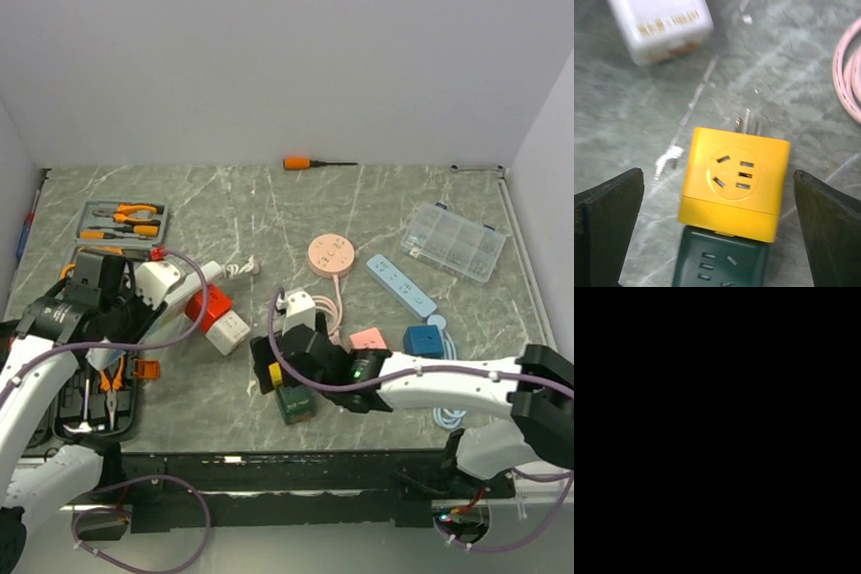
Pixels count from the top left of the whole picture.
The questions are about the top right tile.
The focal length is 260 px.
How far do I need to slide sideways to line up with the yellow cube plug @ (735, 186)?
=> 10 mm to the right
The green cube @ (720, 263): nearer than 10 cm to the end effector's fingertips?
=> yes
